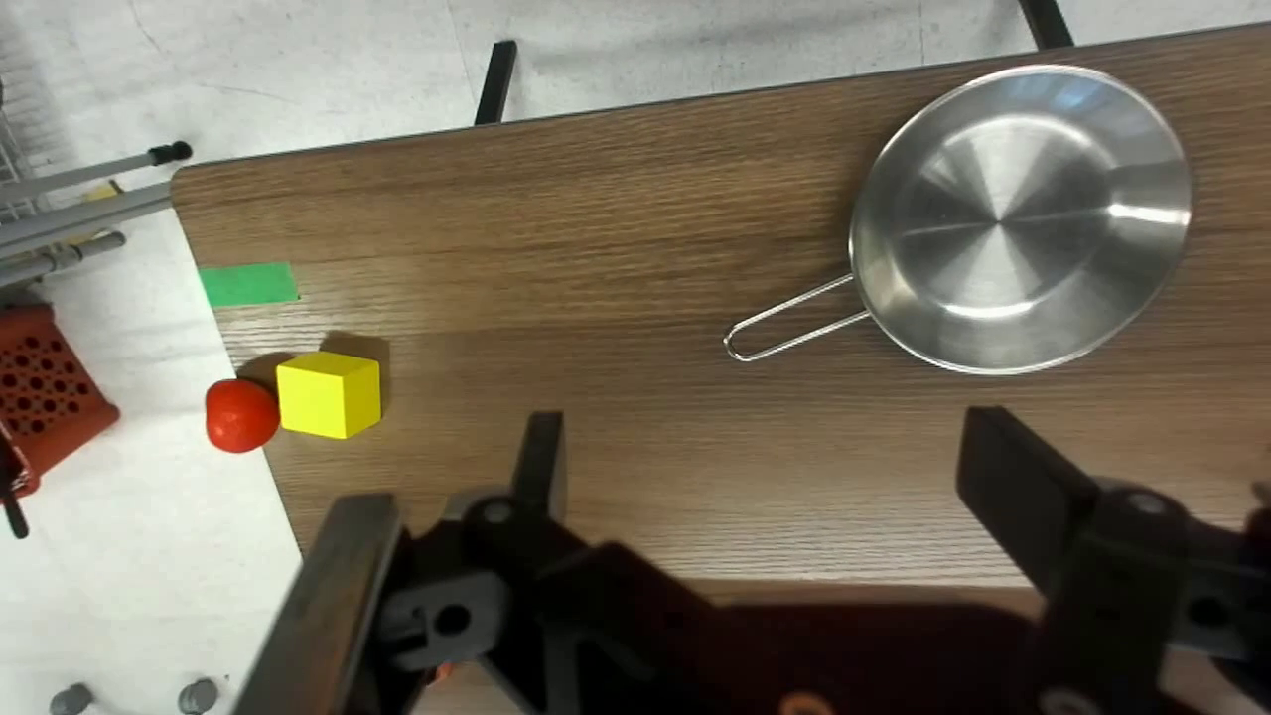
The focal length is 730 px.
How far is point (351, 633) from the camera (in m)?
0.09
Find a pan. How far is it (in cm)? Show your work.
Position in the image: (1021, 214)
Opposite edges: (870, 169), (1085, 352)
Span in the image = √((1085 − 870)² + (352 − 169)²) = 282 px
True span ≈ 13.2 cm
Distance = focal length × true span / span in the image = 730 × 13.2 / 282 = 34.2 cm
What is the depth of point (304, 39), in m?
1.05
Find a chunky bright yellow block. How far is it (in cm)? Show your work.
Position in the image: (329, 383)
Opposite edges: (328, 353), (328, 437)
Span in the image = 437 − 353 = 84 px
True span ≈ 4.8 cm
Distance = focal length × true span / span in the image = 730 × 4.8 / 84 = 41.7 cm
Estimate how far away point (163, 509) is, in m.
1.45
